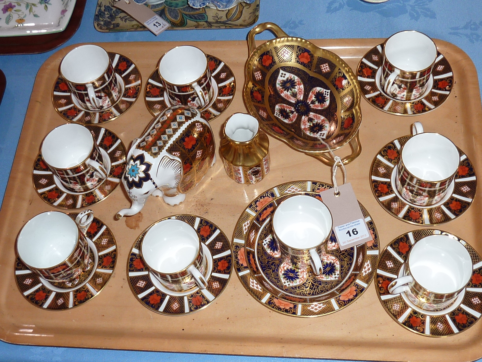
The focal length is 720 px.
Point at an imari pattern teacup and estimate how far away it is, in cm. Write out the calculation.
Pixel: (426, 167)
Edges: (417, 204), (433, 134)
Size in the image = sqrt((433 - 417)^2 + (204 - 134)^2) = 72 px
Physical size ≈ 7.9 cm
Depth = focal length * physical size / size in the image = 720 * 7.9 / 72 = 79.0 cm
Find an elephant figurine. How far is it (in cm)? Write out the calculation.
Pixel: (168, 158)
Edges: (118, 218), (200, 114)
Size in the image = sqrt((200 - 118)^2 + (218 - 114)^2) = 132 px
Physical size ≈ 14.0 cm
Depth = focal length * physical size / size in the image = 720 * 14.0 / 132 = 76.4 cm
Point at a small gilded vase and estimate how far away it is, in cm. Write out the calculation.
Pixel: (245, 149)
Edges: (238, 113), (250, 183)
Size in the image = sqrt((250 - 238)^2 + (183 - 113)^2) = 71 px
Physical size ≈ 7.8 cm
Depth = focal length * physical size / size in the image = 720 * 7.8 / 71 = 79.1 cm
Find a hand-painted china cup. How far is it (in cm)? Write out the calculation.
Pixel: (434, 272)
Edges: (409, 299), (462, 245)
Size in the image = sqrt((462 - 409)^2 + (299 - 245)^2) = 76 px
Physical size ≈ 7.7 cm
Depth = focal length * physical size / size in the image = 720 * 7.7 / 76 = 72.9 cm
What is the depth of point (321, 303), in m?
0.74
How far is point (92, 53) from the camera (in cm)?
88.3
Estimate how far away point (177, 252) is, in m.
0.77
